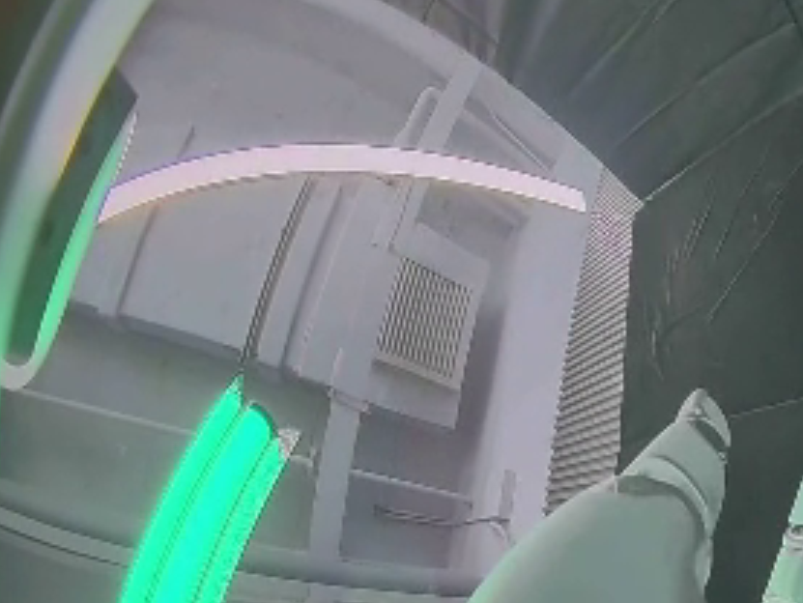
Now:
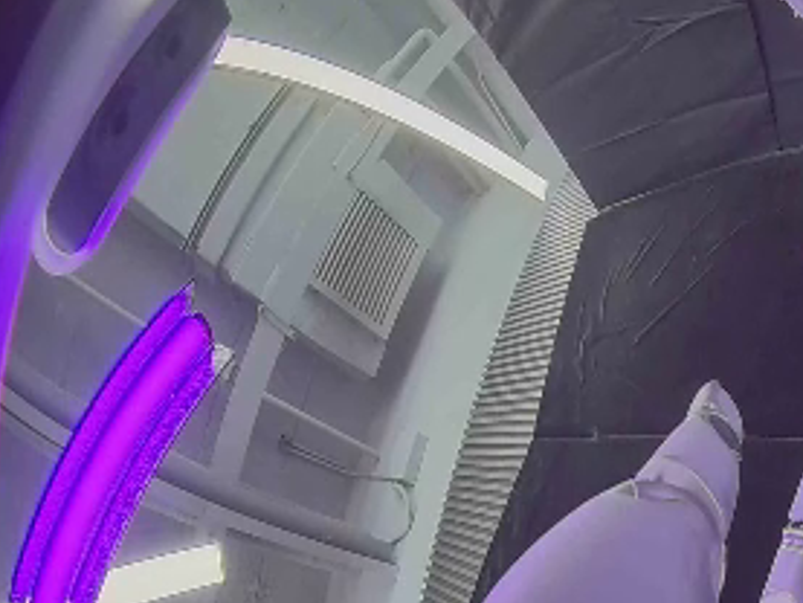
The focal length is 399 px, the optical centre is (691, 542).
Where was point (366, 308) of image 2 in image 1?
[434, 366]
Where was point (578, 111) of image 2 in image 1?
[600, 106]
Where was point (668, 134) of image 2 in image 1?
[698, 99]
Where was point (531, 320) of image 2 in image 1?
[597, 330]
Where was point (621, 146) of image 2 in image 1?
[653, 127]
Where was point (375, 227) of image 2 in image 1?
[426, 288]
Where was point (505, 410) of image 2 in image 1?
[588, 425]
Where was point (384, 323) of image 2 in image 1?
[454, 375]
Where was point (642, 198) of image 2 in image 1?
[685, 173]
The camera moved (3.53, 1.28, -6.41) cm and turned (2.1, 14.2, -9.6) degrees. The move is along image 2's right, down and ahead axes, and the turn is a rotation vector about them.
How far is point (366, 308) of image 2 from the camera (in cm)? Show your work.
Same point in image 1: (434, 366)
Lens distortion: too large to triangulate
Depth by eye ~ 154.4 cm
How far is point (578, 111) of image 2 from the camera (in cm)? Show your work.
Same point in image 1: (600, 106)
Lens distortion: too large to triangulate
Depth by eye ~ 90.4 cm
